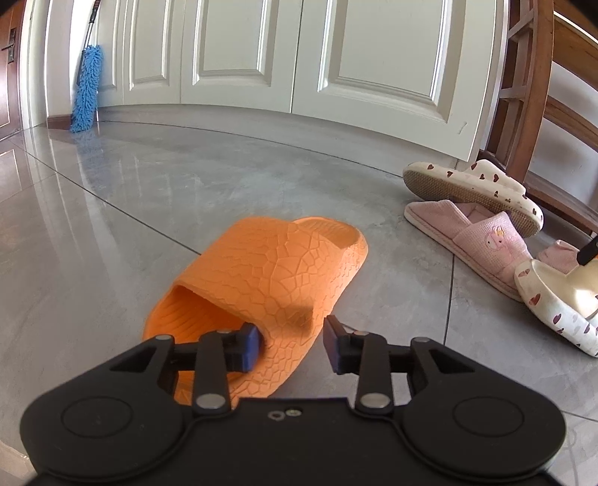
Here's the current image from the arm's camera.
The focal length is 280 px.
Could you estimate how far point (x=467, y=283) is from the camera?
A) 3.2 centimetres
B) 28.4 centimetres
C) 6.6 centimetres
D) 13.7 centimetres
B) 28.4 centimetres

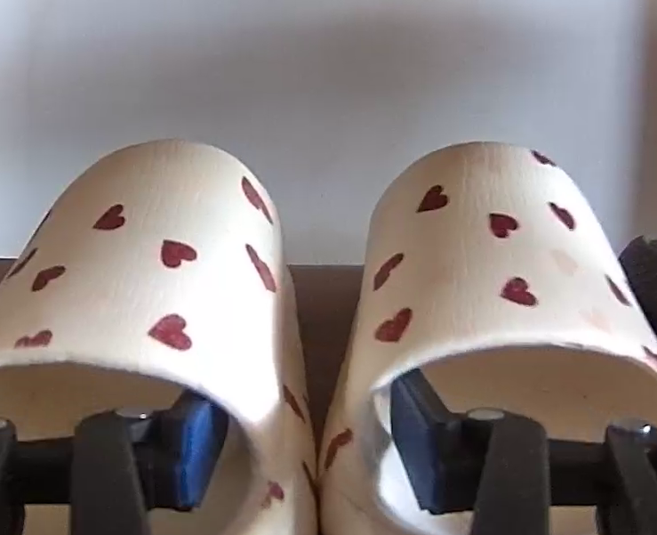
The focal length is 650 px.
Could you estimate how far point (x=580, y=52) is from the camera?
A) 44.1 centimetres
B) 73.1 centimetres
A) 44.1 centimetres

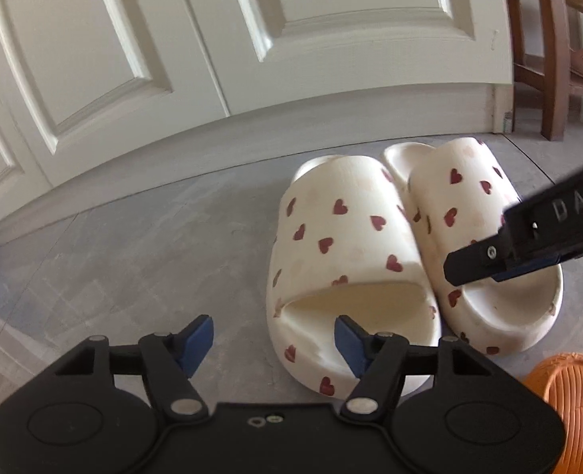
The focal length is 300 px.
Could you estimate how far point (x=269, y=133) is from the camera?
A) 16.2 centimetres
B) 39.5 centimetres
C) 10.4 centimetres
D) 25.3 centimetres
B) 39.5 centimetres

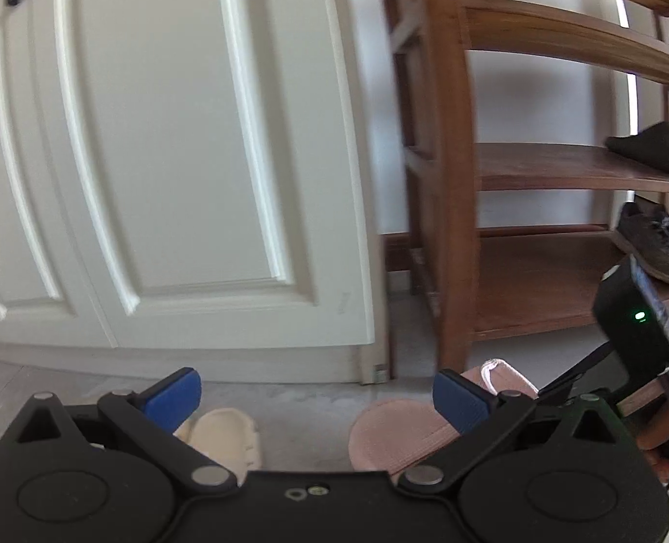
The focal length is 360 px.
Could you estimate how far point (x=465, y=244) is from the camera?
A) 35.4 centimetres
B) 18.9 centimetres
A) 35.4 centimetres

